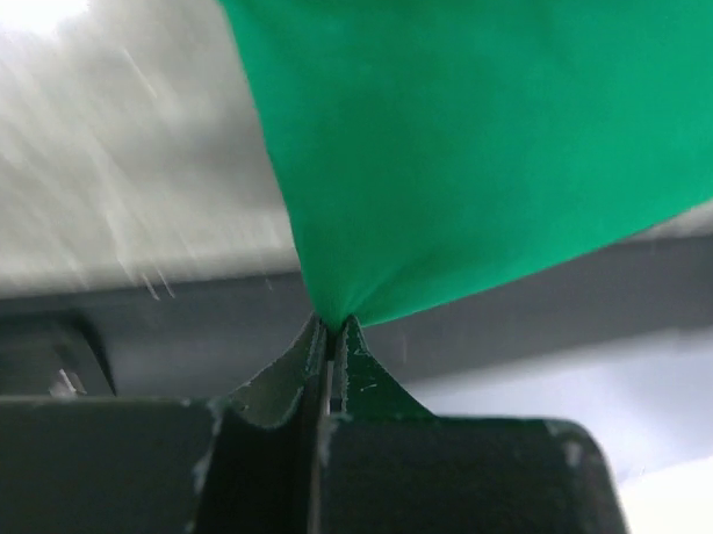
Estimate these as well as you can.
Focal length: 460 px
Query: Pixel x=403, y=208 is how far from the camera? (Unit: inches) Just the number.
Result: 6.8
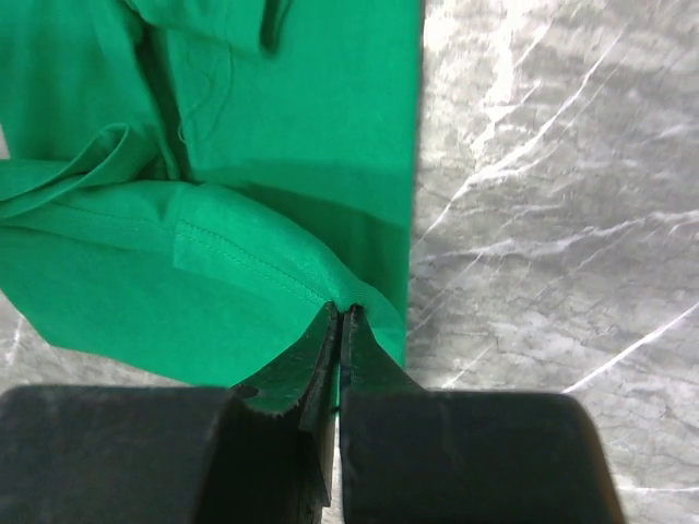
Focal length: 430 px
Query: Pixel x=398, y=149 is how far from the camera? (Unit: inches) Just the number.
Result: 7.2
